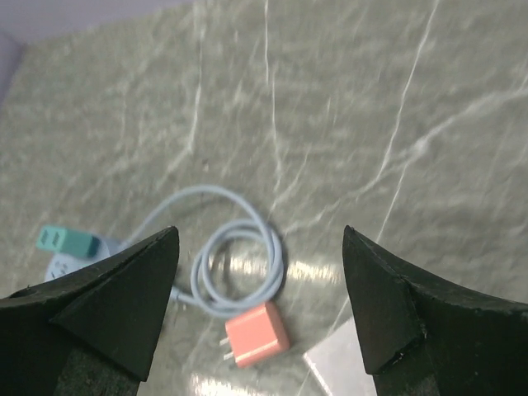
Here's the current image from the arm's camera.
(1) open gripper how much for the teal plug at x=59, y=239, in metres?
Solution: Around 0.024 m
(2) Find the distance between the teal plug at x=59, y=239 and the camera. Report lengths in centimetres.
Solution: Around 32.8 cm
